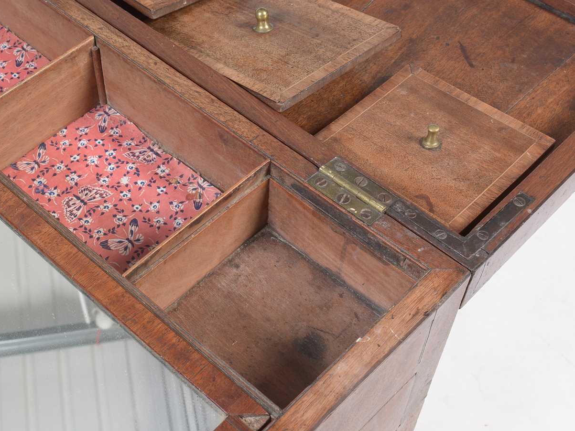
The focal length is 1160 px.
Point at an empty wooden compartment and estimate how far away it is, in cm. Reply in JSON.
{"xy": [275, 289], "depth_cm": 73.5}
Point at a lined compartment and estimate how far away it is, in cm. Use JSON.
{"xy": [113, 155], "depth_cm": 79.4}
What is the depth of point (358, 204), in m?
0.685
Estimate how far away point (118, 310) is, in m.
0.636
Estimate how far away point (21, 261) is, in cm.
67.5
